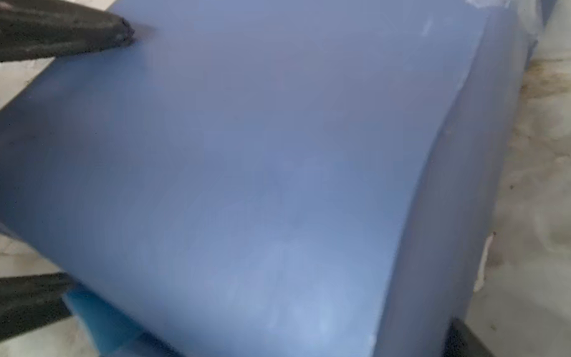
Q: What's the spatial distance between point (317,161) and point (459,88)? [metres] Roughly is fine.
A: Approx. 0.03 m
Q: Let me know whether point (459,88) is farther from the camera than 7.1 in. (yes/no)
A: No
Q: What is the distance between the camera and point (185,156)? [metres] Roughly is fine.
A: Approx. 0.09 m
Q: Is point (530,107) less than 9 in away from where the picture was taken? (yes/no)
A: Yes
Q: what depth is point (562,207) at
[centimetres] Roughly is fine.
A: Approx. 14 cm
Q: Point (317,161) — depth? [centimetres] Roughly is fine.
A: Approx. 8 cm
